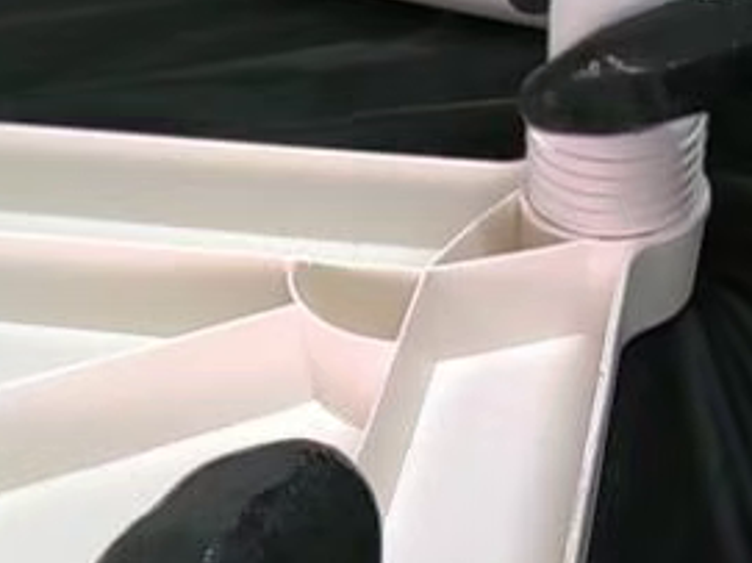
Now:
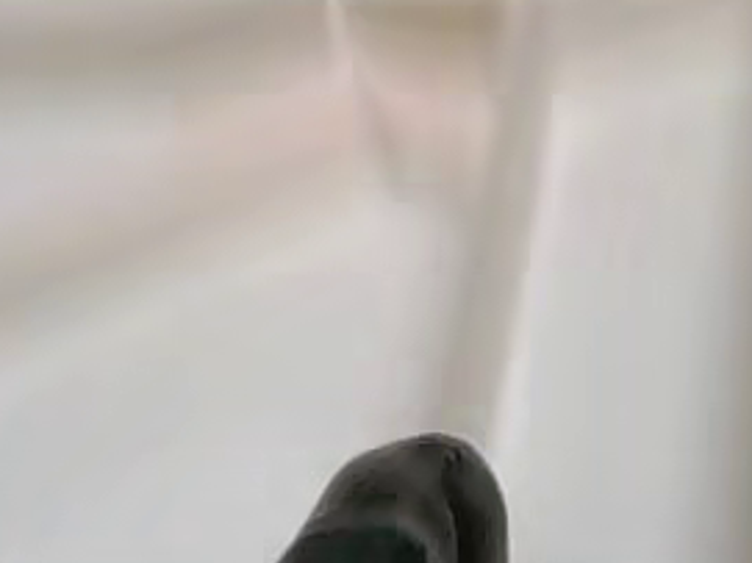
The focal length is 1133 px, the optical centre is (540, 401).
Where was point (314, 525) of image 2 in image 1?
on the gripper
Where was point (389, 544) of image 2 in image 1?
on the gripper
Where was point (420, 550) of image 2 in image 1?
on the gripper
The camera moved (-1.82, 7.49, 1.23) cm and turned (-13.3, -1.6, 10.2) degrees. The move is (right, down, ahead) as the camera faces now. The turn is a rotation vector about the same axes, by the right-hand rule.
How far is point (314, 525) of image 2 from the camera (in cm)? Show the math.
Match in image 1: it moves with the camera, so can't triangulate
Depth by eye ≈ 8.0 cm
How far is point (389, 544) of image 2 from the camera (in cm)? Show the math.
Match in image 1: it moves with the camera, so can't triangulate
Depth by eye ≈ 7.5 cm
